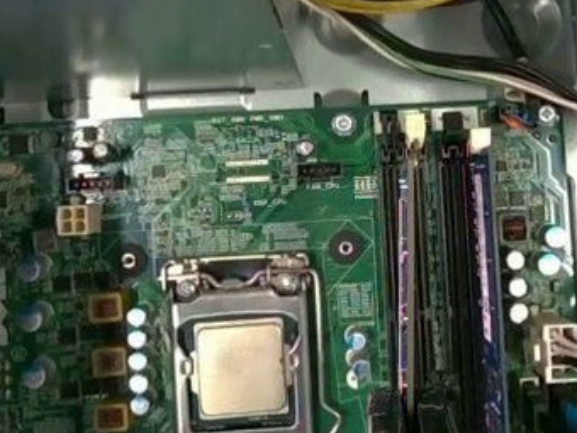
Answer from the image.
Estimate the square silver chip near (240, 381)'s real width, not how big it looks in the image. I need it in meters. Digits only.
0.032
